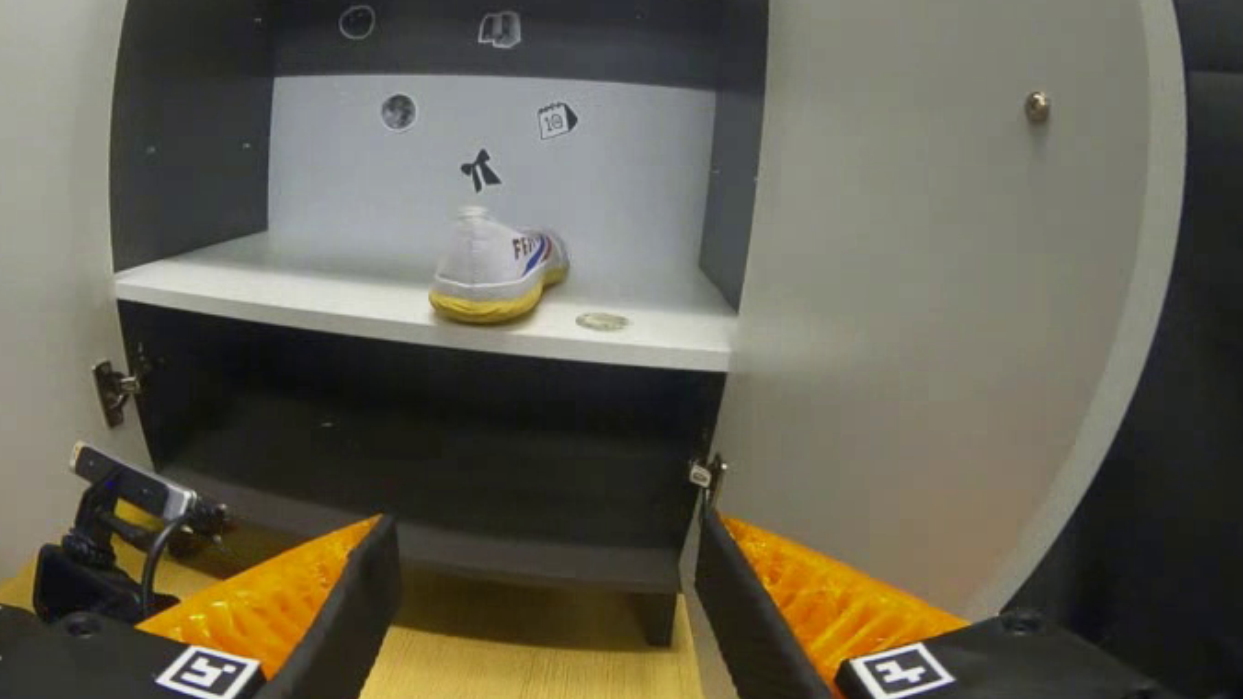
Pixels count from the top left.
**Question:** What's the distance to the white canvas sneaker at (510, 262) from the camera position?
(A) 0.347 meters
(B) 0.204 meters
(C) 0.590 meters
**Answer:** A

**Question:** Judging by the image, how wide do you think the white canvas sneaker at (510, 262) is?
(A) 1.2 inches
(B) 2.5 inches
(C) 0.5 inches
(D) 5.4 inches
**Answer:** B

